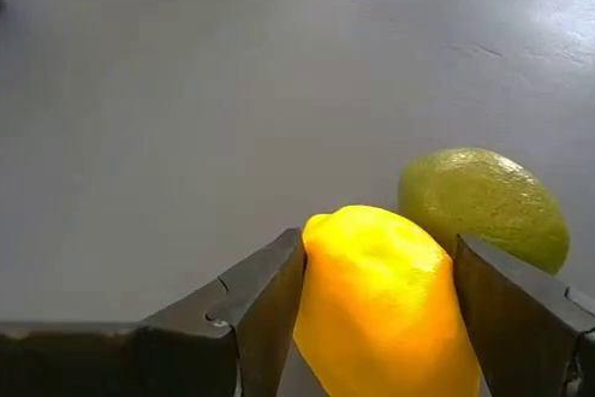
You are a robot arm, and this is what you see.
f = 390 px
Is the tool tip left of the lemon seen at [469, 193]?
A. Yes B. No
A
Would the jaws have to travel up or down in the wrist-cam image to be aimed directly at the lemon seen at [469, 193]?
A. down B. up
B
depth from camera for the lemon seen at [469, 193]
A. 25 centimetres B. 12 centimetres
B
